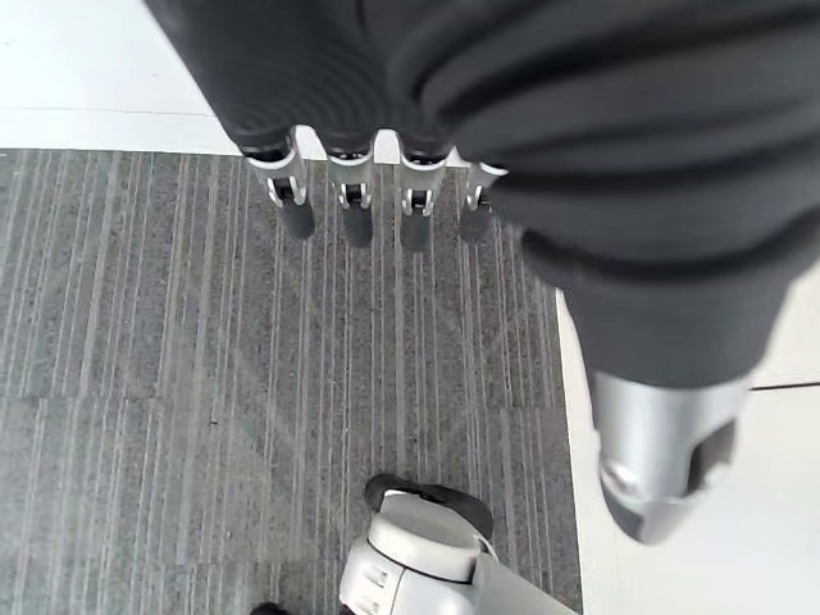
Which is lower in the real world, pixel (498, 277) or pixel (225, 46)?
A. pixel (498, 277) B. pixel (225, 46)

A. pixel (498, 277)

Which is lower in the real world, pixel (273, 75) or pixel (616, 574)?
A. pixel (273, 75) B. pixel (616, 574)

B. pixel (616, 574)

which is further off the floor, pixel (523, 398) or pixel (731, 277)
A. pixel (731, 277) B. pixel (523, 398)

A. pixel (731, 277)

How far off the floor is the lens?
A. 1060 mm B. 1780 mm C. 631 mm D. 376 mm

C. 631 mm

